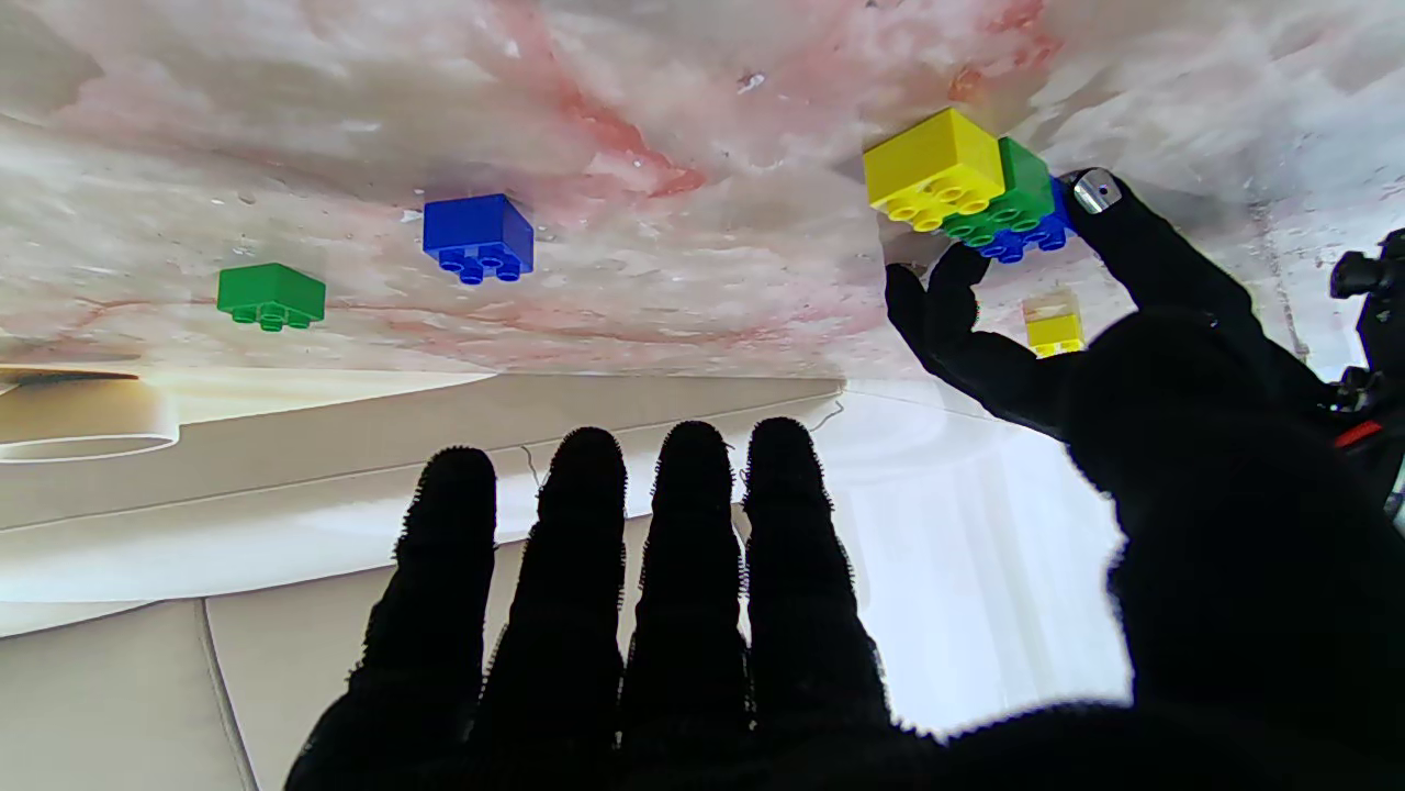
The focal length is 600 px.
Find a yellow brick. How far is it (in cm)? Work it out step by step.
Position in the image: (934, 174)
Edges: (911, 128), (953, 212)
Size in pixels = √((953 - 911)² + (212 - 128)²) = 94 px
True size ≈ 3.2 cm
Depth = focal length × true size / size in pixels = 600 × 3.2 / 94 = 20.4 cm
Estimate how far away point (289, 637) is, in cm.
43.8
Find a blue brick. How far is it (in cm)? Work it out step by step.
Position in the image: (475, 226)
Edges: (424, 243), (532, 236)
Size in pixels = √((532 - 424)² + (243 - 236)²) = 108 px
True size ≈ 4.0 cm
Depth = focal length × true size / size in pixels = 600 × 4.0 / 108 = 22.2 cm
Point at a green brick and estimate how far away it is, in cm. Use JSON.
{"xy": [270, 294], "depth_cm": 27.2}
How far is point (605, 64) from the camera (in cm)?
15.8
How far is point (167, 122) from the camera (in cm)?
17.2
